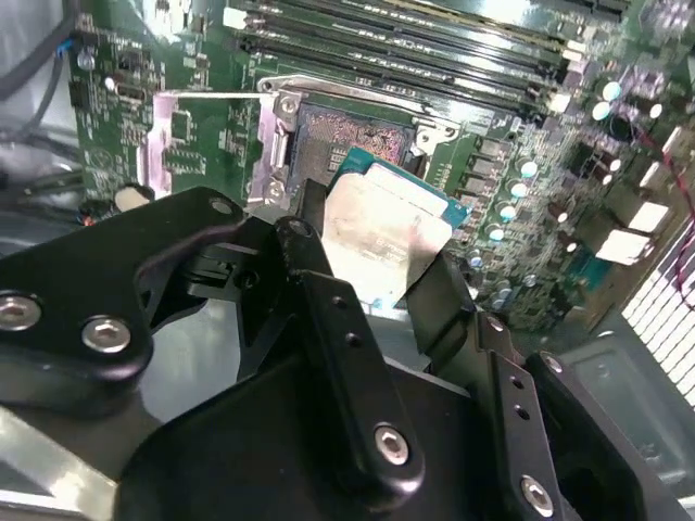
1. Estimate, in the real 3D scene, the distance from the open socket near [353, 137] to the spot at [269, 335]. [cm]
14.6 centimeters
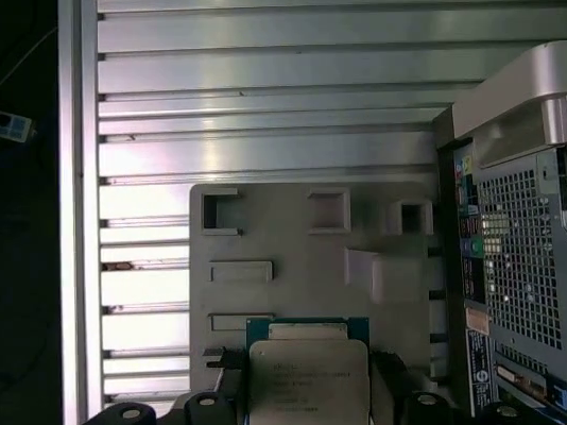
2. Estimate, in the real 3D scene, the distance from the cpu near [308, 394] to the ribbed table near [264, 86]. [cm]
31.0 centimeters
